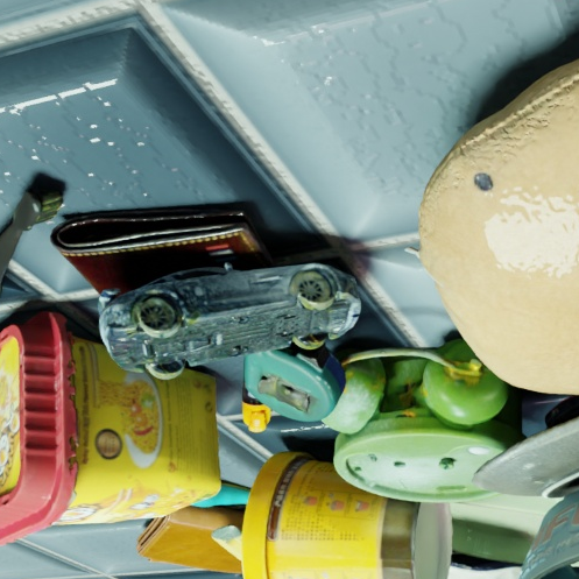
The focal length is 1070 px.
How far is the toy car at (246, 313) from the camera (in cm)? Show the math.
Opposite edges: (101, 338), (356, 285)
True span ≈ 12.2 cm
Span in the image = √((356 − 101)² + (338 − 285)²) = 260 px
Depth = focal length × true span ÷ span in the image = 1070 × 12.2 ÷ 260 = 50.2 cm
